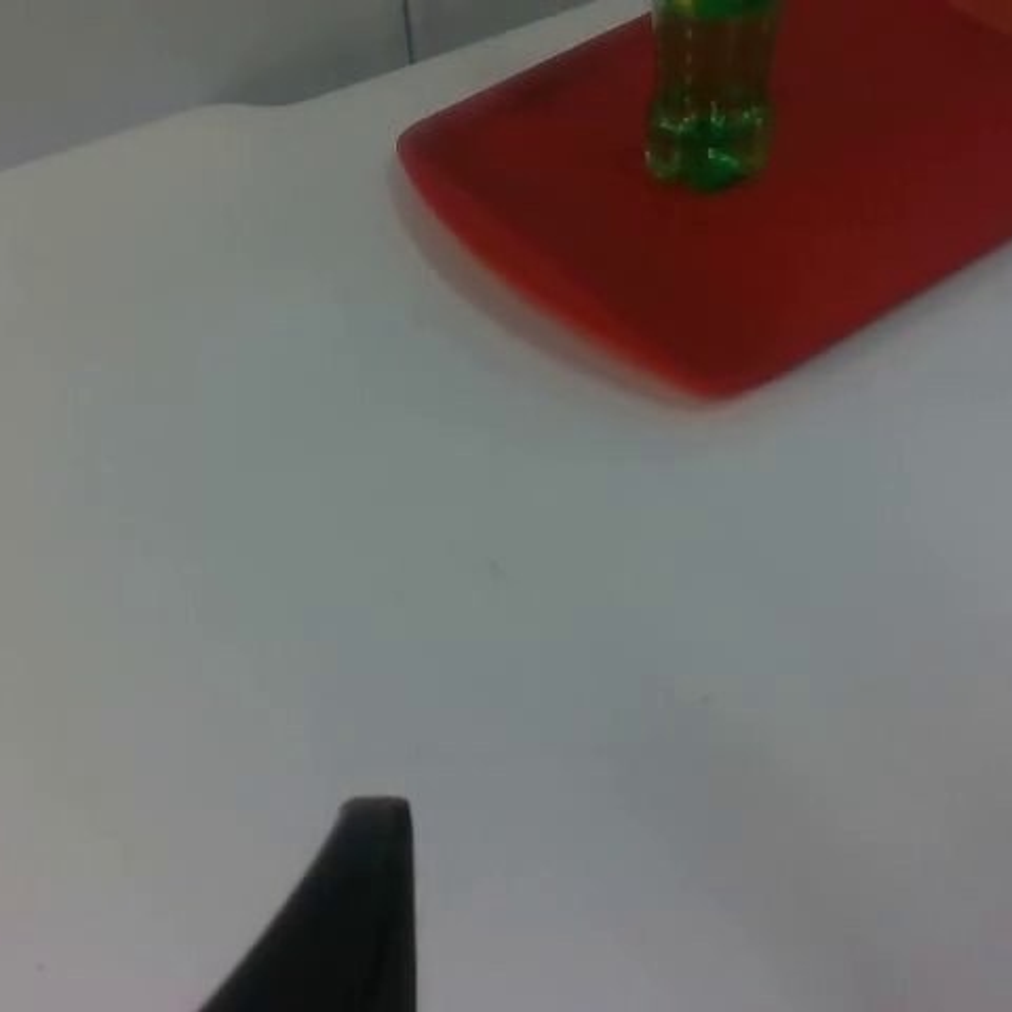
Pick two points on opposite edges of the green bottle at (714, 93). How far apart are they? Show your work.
Real size ≈ 5.4 cm
Edge pixels: (655, 90), (769, 96)
Apparent size = √((769 - 655)² + (96 - 90)²) = 114 px
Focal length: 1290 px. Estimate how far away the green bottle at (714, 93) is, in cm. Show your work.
Depth = focal length × real size / apparent size = 1290 × 5.4 / 114 = 61.1 cm
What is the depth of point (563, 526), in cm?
52.1
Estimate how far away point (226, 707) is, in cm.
47.7
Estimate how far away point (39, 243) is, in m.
0.674
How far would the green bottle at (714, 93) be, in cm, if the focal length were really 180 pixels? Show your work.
Depth = focal length × real size / apparent size = 180 × 5.4 / 114 = 8.5 cm
